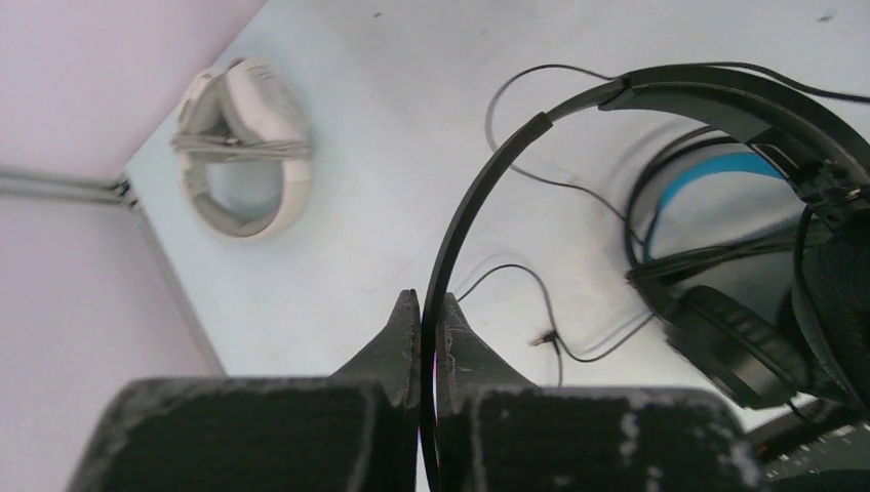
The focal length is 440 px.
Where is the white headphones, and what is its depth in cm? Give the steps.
Pixel: (243, 123)
Opposite edges: (221, 71), (268, 234)
Size in the image = sqrt((268 - 221)**2 + (234 - 71)**2) = 170 px
Actual size ~ 18.5 cm
Depth = focal length * actual size / size in the image = 440 * 18.5 / 170 = 47.9 cm
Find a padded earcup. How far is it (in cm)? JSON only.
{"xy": [723, 312], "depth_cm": 31.2}
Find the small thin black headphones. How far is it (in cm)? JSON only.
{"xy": [775, 120], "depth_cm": 11.4}
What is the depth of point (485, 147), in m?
0.465
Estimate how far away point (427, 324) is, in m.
0.111
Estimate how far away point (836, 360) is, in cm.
12.6
